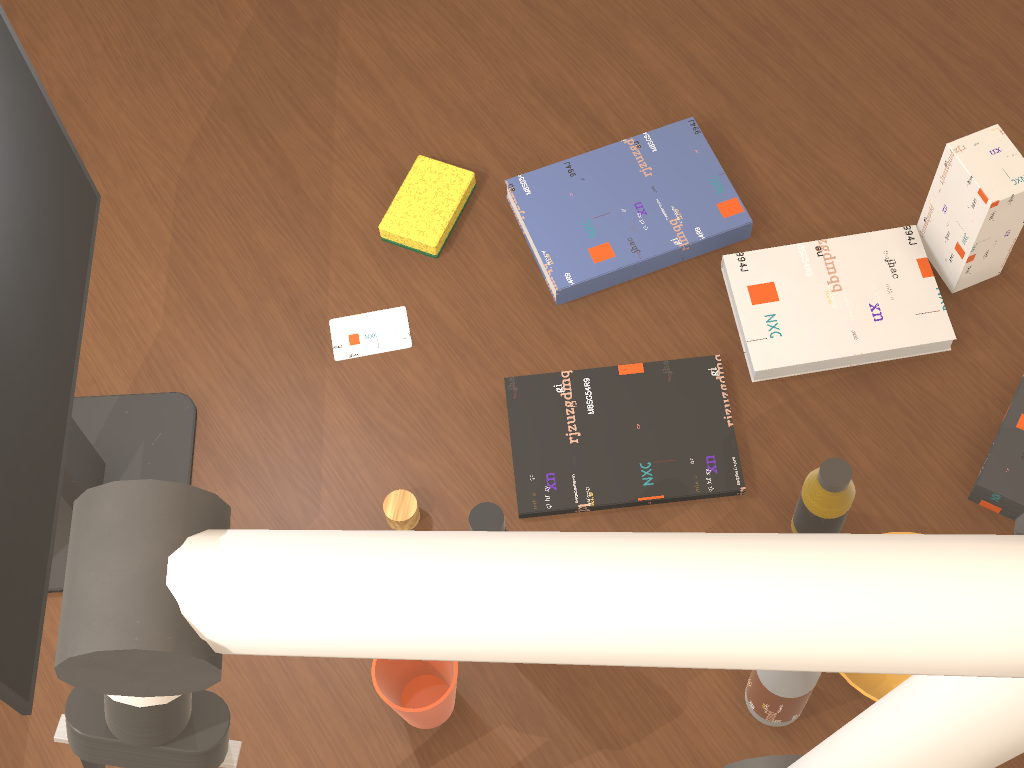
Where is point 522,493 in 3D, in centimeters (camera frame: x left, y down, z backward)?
(-1.1, 11.2, -141.6)

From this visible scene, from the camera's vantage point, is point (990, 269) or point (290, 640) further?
point (990, 269)

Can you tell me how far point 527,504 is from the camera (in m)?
1.41

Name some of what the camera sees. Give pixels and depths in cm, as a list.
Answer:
- cup (417,689): 133.3 cm
- monitor (46,370): 127.2 cm

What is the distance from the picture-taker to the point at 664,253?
59.98 inches

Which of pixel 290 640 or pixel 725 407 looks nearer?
pixel 290 640

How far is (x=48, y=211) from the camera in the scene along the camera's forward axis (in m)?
1.30

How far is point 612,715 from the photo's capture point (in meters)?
1.32

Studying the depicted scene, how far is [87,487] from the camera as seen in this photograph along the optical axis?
54.99 inches

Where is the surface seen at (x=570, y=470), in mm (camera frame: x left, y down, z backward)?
(-60, 89, -1426)

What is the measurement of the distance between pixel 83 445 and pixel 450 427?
37.3 centimetres

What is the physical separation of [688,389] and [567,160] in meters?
0.32

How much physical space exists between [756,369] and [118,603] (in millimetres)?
859

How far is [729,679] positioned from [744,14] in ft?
2.76

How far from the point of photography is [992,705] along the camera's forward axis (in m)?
0.75

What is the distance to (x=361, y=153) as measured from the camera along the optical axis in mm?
1646

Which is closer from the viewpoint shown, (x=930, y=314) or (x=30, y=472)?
(x=30, y=472)

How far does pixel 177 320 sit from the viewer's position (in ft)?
5.08
